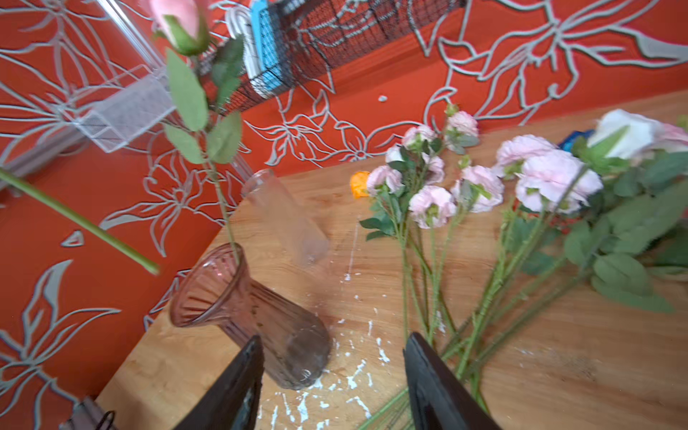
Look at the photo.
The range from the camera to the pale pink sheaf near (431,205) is 42.0 centimeters.
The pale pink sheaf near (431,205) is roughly 7.3 centimeters across.
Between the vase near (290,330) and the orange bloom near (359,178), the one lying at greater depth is the orange bloom.
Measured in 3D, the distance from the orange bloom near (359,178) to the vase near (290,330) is 34.7 centimeters.
